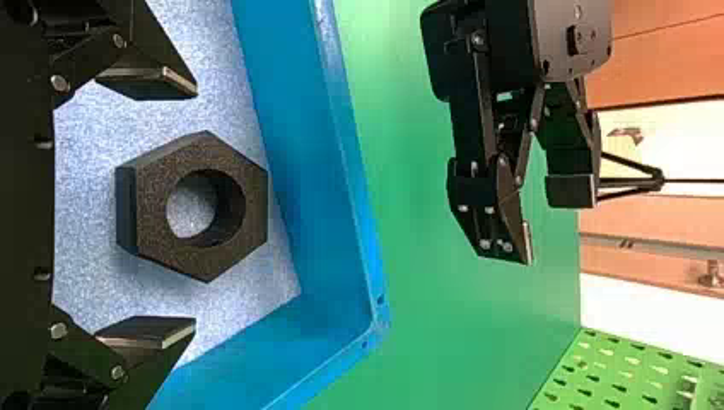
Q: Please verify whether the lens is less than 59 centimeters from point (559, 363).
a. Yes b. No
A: b
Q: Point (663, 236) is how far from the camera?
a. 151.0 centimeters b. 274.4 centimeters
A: a
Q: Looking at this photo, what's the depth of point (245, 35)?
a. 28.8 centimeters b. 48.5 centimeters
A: a
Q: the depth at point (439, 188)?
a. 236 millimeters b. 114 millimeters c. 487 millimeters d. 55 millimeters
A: c
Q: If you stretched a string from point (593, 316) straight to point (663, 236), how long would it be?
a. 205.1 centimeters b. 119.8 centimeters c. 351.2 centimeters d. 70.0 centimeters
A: d
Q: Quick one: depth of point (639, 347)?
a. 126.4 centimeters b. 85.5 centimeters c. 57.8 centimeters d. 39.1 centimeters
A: b
